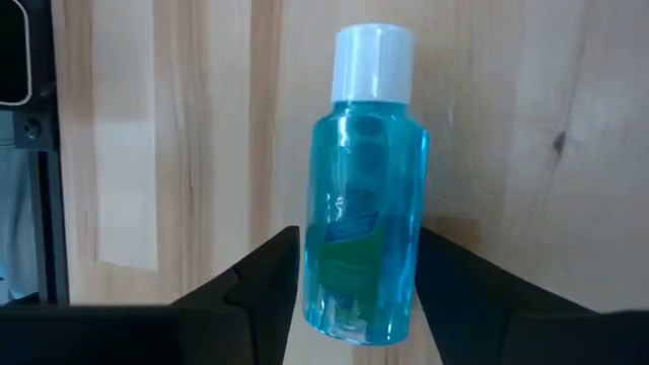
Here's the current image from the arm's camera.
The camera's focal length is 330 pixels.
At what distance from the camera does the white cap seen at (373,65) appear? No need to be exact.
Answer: 8 cm
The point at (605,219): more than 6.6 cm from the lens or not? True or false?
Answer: true
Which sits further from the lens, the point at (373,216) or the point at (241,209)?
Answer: the point at (241,209)
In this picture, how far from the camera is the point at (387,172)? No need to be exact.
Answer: 8 cm
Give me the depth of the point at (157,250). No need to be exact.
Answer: 14 cm
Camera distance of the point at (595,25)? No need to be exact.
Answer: 8 cm
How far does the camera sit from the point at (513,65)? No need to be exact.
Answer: 9 cm
